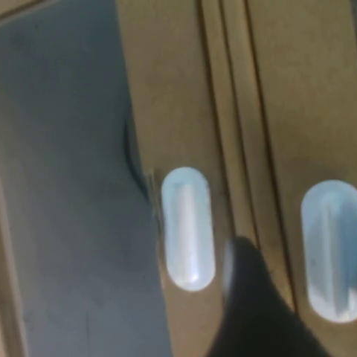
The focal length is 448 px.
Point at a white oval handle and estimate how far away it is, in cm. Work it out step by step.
Pixel: (333, 249)
Opposite edges: (331, 180), (341, 322)
Apparent size = √((341 − 331)² + (322 − 180)²) = 142 px
Real size ≈ 3.5 cm
Depth = focal length × real size / apparent size = 448 × 3.5 / 142 = 11.0 cm
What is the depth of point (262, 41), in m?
0.116
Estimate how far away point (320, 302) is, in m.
0.113
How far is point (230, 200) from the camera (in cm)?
12.3
